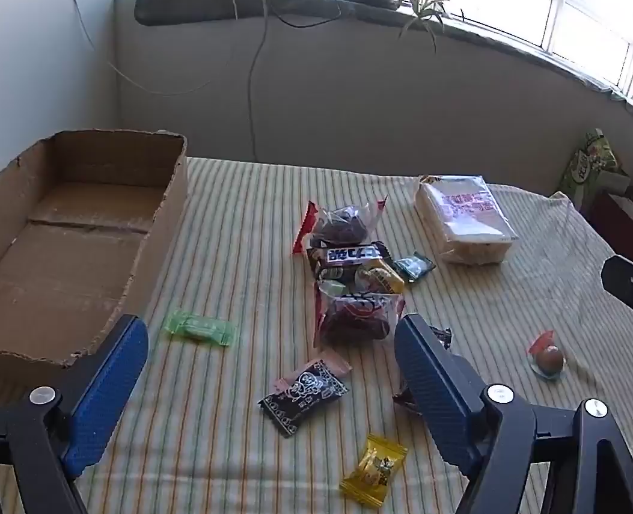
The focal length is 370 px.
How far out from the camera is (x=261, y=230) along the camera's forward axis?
0.345 metres

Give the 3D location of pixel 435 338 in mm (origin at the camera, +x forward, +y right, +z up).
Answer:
(97, 33, -23)

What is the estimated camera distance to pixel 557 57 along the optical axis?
1.318m

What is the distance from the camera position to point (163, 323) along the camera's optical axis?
24.6 centimetres

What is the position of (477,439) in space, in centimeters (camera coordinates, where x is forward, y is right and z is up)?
(6.8, 3.6, -4.0)

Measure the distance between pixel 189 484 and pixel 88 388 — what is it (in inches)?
5.63

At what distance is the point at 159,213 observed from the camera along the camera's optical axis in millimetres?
238

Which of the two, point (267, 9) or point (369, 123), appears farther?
point (369, 123)

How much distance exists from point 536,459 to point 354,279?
0.793 ft

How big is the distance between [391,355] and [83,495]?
22.5 centimetres

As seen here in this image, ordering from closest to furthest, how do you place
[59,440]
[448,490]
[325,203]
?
[59,440] → [448,490] → [325,203]

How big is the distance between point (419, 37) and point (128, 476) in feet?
2.635

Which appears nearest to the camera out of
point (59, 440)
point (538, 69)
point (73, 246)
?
point (59, 440)

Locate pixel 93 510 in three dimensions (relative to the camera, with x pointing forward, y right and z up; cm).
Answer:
(14.0, -11.4, -14.5)

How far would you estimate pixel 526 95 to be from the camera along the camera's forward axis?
73.5 cm

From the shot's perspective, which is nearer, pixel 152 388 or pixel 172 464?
pixel 172 464

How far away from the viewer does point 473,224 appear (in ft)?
1.148

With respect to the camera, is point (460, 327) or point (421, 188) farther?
point (421, 188)

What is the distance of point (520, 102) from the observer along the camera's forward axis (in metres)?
0.747

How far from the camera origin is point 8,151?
342 millimetres

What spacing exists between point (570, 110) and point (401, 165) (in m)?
0.521

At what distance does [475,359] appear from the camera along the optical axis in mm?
271

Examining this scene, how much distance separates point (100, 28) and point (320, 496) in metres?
0.756
